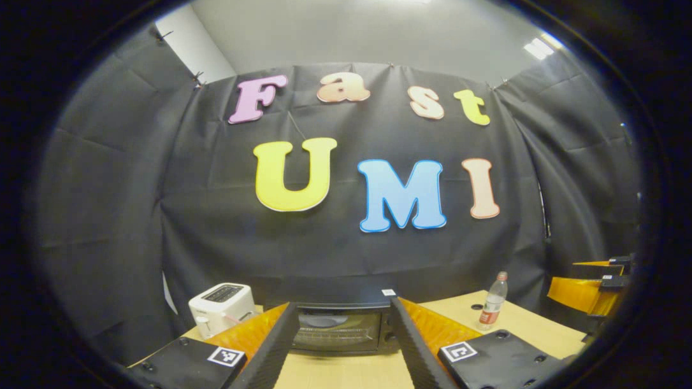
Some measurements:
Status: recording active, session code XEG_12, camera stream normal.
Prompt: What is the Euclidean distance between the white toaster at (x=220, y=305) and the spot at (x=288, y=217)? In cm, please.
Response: Best guess: 44.9 cm.

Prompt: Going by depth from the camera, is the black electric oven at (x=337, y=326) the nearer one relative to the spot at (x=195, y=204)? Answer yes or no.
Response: Yes

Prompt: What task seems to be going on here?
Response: A gripper seems to be facing an oven on a table, perhaps about to interact with it.

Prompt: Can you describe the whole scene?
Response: A fisheye view shows a gripper's two jaws reaching over a table towards a dark oven, with a white toaster on the left and a bottle on the right. Black sheeting hangs behind the table, decorated with large colourful letters. More orange and black gripper parts are visible at the right edge.

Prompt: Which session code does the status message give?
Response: XEG_12

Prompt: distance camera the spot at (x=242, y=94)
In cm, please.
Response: Around 89.7 cm.

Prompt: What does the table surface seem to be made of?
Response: Light-coloured wood

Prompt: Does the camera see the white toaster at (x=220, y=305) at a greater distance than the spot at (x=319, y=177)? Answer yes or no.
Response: No

